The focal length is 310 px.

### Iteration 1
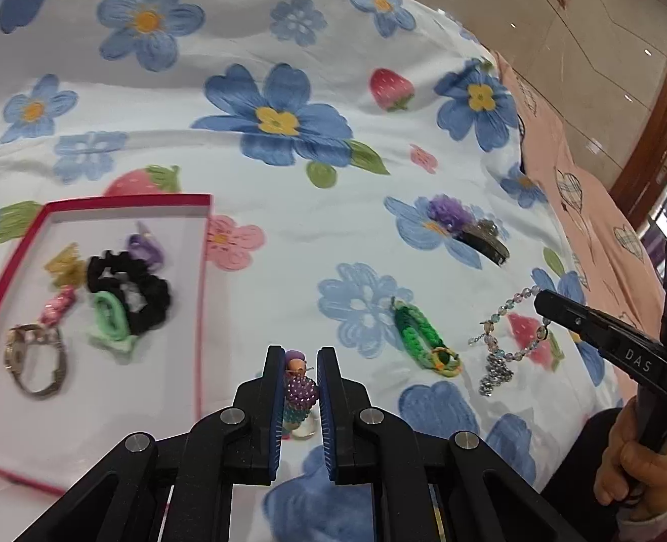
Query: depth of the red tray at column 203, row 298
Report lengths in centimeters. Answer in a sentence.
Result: The red tray at column 203, row 298 is at a depth of 24.2 cm.
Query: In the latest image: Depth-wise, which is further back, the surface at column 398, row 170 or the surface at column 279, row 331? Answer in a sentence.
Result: In terms of distance to the camera, between the surface at column 398, row 170 and the surface at column 279, row 331 the larger belongs to the surface at column 398, row 170.
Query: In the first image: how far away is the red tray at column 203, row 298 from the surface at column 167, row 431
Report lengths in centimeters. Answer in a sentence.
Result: Taking depth into account, the surface at column 167, row 431 and the red tray at column 203, row 298 are 11.4 cm apart.

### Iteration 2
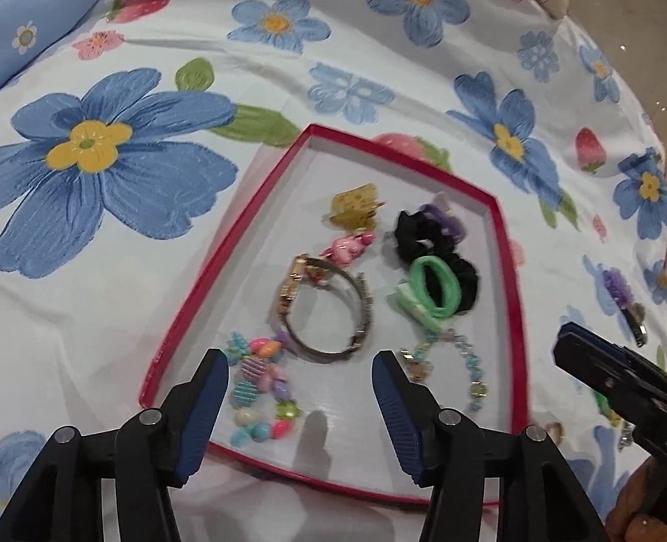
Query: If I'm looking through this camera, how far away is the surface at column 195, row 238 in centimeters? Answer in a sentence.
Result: The surface at column 195, row 238 sits 18.9 cm from the camera.
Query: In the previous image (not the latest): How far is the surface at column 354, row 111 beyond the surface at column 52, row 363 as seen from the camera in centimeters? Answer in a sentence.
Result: Seen from the camera, the surface at column 354, row 111 lies further off than the surface at column 52, row 363 by about 42.4 cm.
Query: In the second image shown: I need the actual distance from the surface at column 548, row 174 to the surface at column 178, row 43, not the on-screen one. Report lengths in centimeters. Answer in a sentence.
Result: The distance of the surface at column 548, row 174 from the surface at column 178, row 43 is about 64.9 cm.
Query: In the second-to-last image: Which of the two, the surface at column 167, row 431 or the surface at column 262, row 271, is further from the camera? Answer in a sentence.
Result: Of the pair the surface at column 167, row 431 and the surface at column 262, row 271, the one farther out is the surface at column 262, row 271.
